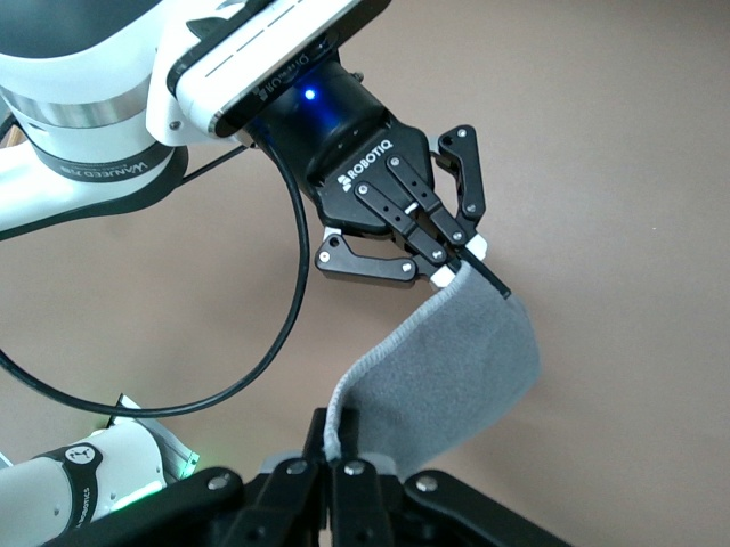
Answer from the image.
Which of the two, the spot at pixel (157, 46) or the spot at pixel (613, 88), is further from the camera? Answer: spot at pixel (613, 88)
Which of the two, the spot at pixel (653, 108) or the spot at pixel (368, 410), is further from the camera? Answer: spot at pixel (653, 108)
Which of the two, the spot at pixel (494, 343) or the spot at pixel (268, 411), is further from the camera? Answer: spot at pixel (268, 411)
Estimate depth: the spot at pixel (171, 311). In mm, please. Roughly is fine. Answer: 761
how far is the spot at pixel (368, 410) from the spot at pixel (268, 411) in real life
In mm, please. Roughly is fine. Answer: 555
How far from the spot at pixel (171, 311) is the spot at pixel (157, 46) in mm? Roughly is fine. Answer: 603
